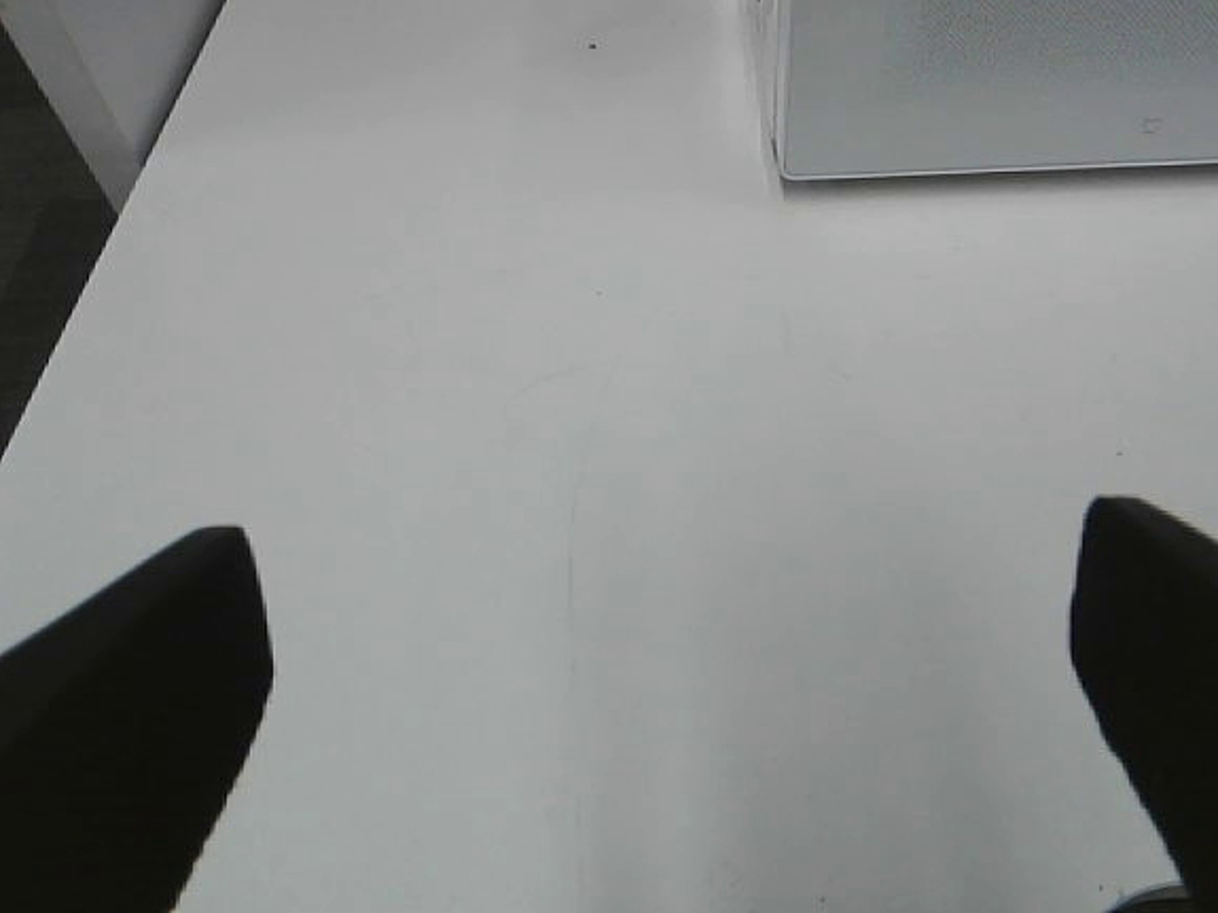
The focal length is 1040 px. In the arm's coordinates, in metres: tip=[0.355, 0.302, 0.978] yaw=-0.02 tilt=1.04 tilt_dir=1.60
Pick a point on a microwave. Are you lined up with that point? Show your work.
Microwave: at (941, 34)
Spot straight below the gripper: below the image
Error right in the image ≈ 0.112 m
Error up in the image ≈ 0.357 m
Image right, in the arm's axes = (cos(yaw), sin(yaw)) = (cos(-0.02), sin(-0.02)) = (1.000, -0.020)
Image up, in the arm's axes = (-sin(yaw), cos(yaw)) = (0.020, 1.000)
Move = error right · image right + error up · image up = 0.112 · (1.000, -0.020) + 0.357 · (0.020, 1.000) = (0.119, 0.355) m
Target = tip + move = (0.355, 0.302) + (0.119, 0.355) = (0.474, 0.657) m
Length of the move = √(0.119² + 0.355²) = 0.374 m
Lined up (within 0.02 m)? 0.374 ≥ 0.02, so no
